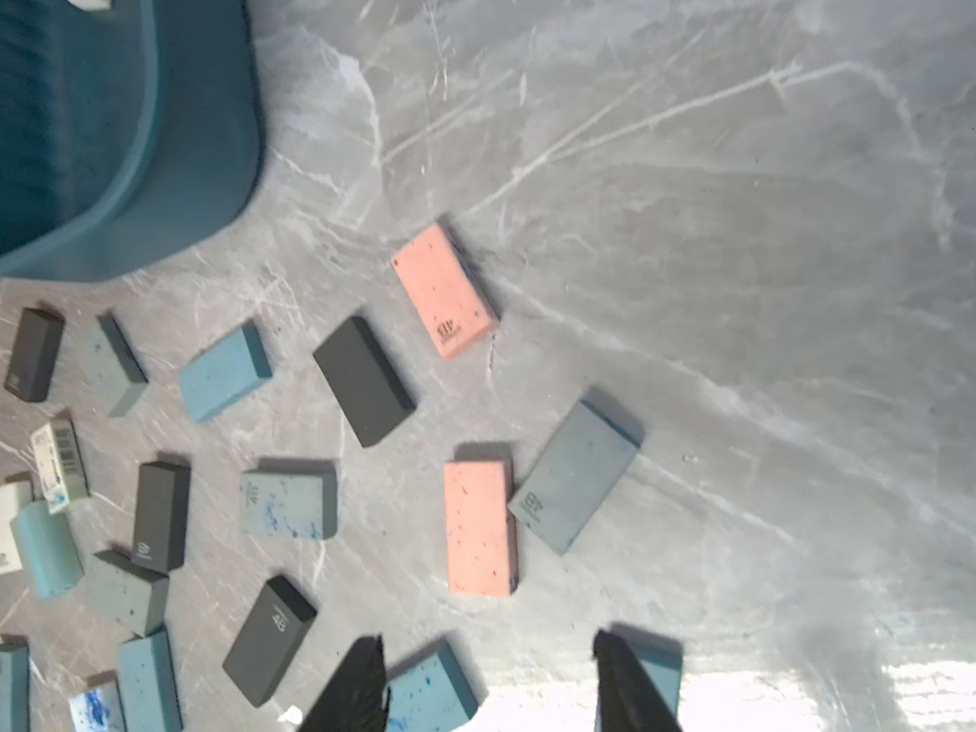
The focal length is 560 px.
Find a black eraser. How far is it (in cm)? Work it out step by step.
Position in the image: (354, 364)
Endpoints: (334, 331), (391, 430)
Apparent size = √((391 - 334)² + (430 - 331)²) = 114 px
Actual size ≈ 4.6 cm
Depth = focal length · actual size / apparent size = 560 · 4.6 / 114 = 22.6 cm
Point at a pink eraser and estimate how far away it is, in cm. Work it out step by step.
Position in the image: (454, 312)
Endpoints: (411, 242), (472, 342)
Apparent size = √((472 - 411)² + (342 - 242)²) = 117 px
Actual size ≈ 4.5 cm
Depth = focal length · actual size / apparent size = 560 · 4.5 / 117 = 21.5 cm
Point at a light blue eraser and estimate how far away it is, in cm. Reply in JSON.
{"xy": [226, 371], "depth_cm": 25.4}
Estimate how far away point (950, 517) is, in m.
0.16
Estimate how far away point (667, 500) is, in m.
0.19
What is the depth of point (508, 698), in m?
0.21
